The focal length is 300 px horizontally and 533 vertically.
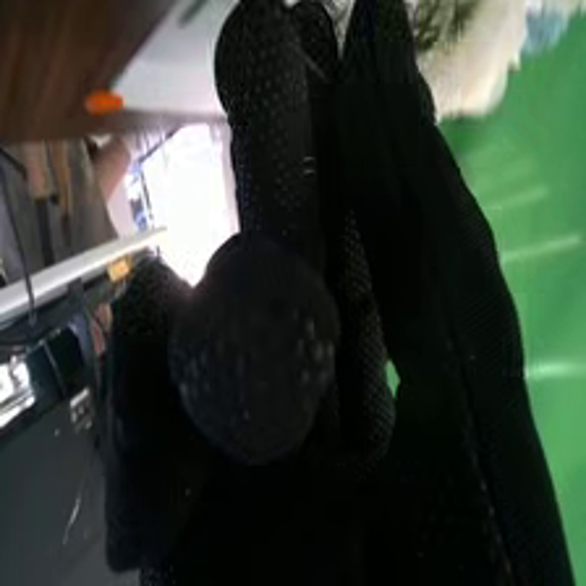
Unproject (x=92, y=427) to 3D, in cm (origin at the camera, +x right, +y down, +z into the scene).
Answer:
(-30.7, 11.7, 44.3)

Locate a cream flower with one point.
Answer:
(469, 66)

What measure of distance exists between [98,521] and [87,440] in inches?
2.71

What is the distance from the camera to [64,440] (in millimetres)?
419

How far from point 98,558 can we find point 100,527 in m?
0.023

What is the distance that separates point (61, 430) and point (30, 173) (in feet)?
0.751

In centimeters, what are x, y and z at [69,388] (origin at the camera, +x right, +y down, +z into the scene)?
(-33.3, 8.1, 43.1)

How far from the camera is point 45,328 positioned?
1.338 ft

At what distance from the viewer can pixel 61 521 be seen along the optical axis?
40.7 centimetres

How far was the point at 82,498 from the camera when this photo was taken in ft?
1.396

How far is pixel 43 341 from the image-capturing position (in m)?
0.414

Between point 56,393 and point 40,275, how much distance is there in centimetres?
13.1

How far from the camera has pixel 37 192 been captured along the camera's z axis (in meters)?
0.454

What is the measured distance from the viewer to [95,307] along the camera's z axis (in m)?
0.440

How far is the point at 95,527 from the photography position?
430 mm
